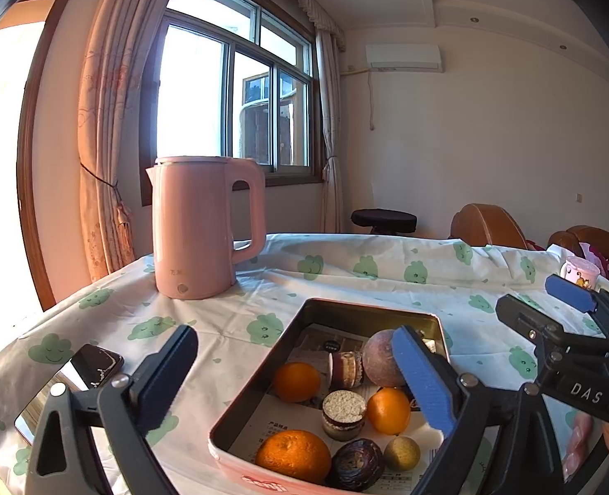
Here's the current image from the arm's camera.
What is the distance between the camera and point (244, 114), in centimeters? Roughly 153.9 centimeters.
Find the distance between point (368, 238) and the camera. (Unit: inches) Estimated at 18.6 inches.
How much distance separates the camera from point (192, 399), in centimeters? Roughly 17.6 centimeters from the viewpoint.
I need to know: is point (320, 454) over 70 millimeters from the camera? Yes
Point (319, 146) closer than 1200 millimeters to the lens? No
